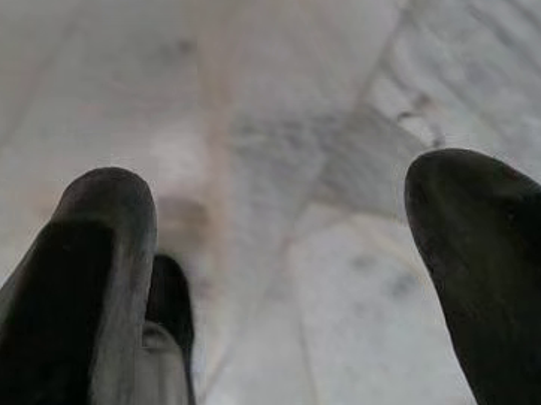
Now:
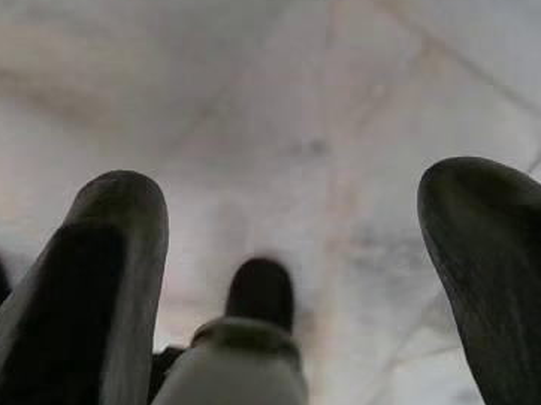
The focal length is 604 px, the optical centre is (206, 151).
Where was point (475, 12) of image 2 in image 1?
out of view
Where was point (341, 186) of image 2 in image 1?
[213, 80]
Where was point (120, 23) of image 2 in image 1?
out of view
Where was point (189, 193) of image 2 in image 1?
[65, 110]
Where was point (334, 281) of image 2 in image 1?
[219, 173]
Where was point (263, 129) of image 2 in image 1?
[130, 36]
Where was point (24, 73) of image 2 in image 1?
out of view
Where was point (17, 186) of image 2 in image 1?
out of view
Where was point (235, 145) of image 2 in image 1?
[104, 56]
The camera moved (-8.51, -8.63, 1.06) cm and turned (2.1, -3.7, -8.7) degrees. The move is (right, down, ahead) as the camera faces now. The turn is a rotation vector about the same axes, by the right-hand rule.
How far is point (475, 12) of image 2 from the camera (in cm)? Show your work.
Match in image 1: out of view, so can't triangulate
Depth by eye ~ 66.7 cm
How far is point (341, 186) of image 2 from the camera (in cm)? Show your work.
Match in image 1: (213, 80)
Lens distortion: small
With the camera's turn undone = (213, 80) rotated by (-2.1, 3.7, 8.7) degrees = (261, 107)
Parallax in x = 261 - 341 = -80 px
Pixels from centre = 261 - 206 = 55 px
Depth = (focal length * move right - pixels from centre * move ahead) / parallax = (604 * (-8.51) - 55 * 1.06) / (-80) = (-5140.04 - 58.3) / (-80) = -5198.34 / (-80) = 65.0 cm
